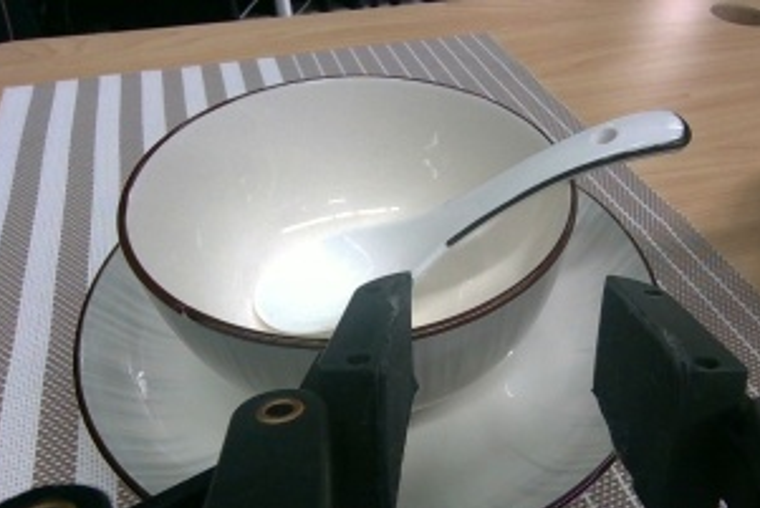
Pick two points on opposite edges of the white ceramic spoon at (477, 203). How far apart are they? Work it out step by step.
Real size ≈ 13.0 cm
Endpoints: (261, 317), (653, 111)
Size in the image = √((653 − 261)² + (317 − 111)²) = 443 px
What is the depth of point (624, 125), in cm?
14.4
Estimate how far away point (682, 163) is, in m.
0.293
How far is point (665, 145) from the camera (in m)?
0.138
